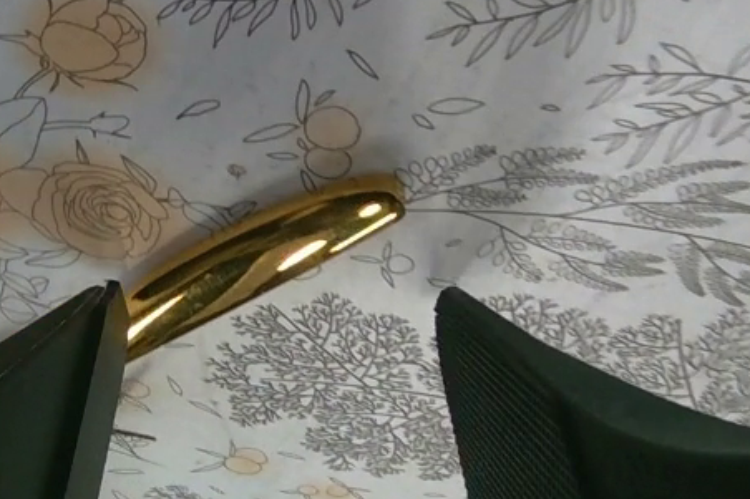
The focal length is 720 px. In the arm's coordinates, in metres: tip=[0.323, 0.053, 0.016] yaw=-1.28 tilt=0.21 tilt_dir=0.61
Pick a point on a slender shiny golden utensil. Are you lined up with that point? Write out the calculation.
Slender shiny golden utensil: at (301, 231)
Where the gripper would land: (276, 294)
Error right in the image ≈ 0.005 m
Error up in the image ≈ 0.016 m
Image right, in the arm's axes = (cos(yaw), sin(yaw)) = (cos(-1.28), sin(-1.28)) = (0.287, -0.958)
Image up, in the arm's axes = (-sin(yaw), cos(yaw)) = (0.958, 0.287)
Move = error right · image right + error up · image up = 0.005 · (0.287, -0.958) + 0.016 · (0.958, 0.287) = (0.017, 0.000) m
Goal = tip + move = (0.323, 0.053) + (0.017, 0.000) = (0.340, 0.053) m
Distance to move = √(0.017² + 0.000²) = 0.017 m
Lined up (within 0.02 m)? 0.017 < 0.02, so yes
